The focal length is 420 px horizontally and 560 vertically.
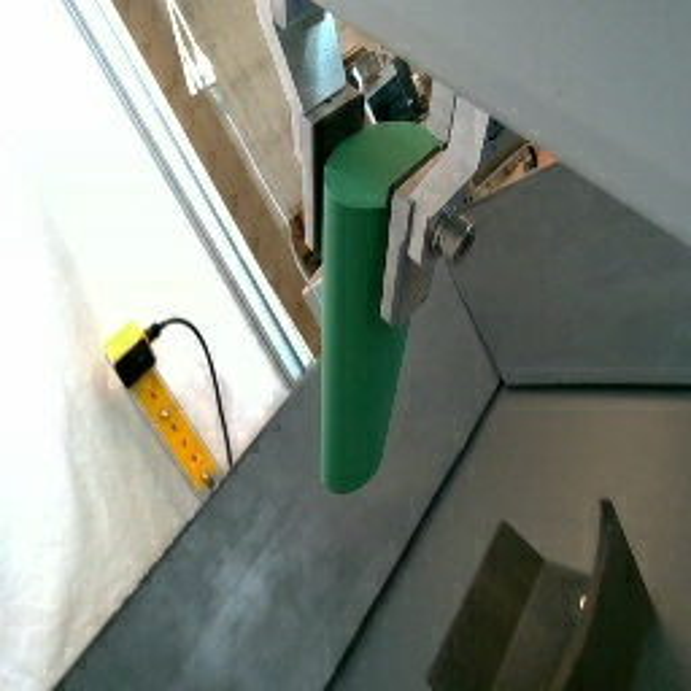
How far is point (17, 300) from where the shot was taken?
0.495 m

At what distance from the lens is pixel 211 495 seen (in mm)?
507

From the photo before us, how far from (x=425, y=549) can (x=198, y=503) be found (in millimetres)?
314

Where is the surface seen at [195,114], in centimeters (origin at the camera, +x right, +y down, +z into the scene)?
(-97.1, -120.1, 287.4)

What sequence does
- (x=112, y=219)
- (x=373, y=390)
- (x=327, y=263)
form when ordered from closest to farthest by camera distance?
(x=327, y=263), (x=373, y=390), (x=112, y=219)

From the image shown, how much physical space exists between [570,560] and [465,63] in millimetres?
360

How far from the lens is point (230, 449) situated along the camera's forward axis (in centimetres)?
61.3

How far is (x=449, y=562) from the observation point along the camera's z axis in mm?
422

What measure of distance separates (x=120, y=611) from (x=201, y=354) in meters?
0.258

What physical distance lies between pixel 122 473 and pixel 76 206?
0.864 ft

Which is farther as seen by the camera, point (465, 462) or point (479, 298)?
point (479, 298)

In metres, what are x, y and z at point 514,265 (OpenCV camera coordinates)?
(0.232, -0.081, 0.553)

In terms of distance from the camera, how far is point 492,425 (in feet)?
1.704

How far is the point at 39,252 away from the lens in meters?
0.512

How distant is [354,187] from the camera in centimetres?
12.2

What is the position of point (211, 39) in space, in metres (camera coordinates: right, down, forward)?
(-0.857, -1.583, 2.855)

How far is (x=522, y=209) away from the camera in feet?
1.793

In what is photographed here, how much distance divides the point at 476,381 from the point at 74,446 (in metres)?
0.510

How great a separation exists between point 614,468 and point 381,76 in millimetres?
2827

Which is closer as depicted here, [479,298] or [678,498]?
[678,498]

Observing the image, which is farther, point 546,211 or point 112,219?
point 112,219

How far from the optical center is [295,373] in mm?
638

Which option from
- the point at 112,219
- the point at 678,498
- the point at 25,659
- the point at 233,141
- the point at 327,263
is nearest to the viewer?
the point at 327,263
